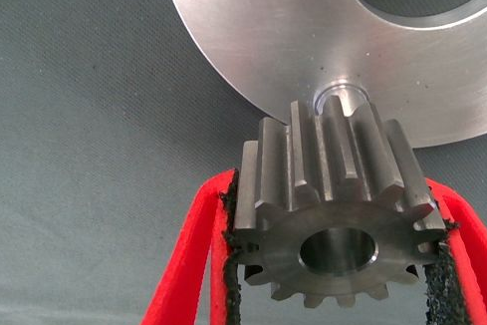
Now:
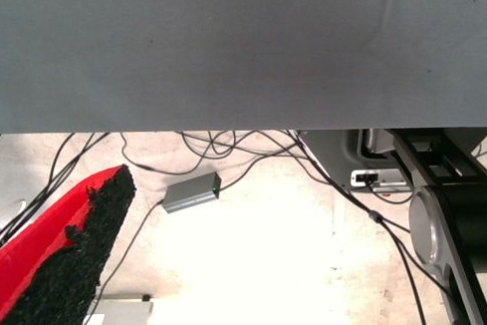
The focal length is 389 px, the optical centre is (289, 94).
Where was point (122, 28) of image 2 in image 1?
out of view
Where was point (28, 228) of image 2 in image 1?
on the gripper
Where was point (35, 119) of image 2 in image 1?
out of view
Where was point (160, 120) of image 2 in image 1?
out of view
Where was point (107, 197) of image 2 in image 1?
on the gripper
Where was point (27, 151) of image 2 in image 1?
out of view
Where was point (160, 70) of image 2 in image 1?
out of view
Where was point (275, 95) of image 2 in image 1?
out of view
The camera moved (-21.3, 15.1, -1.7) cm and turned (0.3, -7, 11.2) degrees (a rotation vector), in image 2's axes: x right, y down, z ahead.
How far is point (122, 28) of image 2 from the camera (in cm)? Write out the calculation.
In image 1: out of view, so can't triangulate
Depth ≈ 20.7 cm
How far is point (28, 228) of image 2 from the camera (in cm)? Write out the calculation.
In image 1: it moves with the camera, so can't triangulate
Depth ≈ 6.9 cm
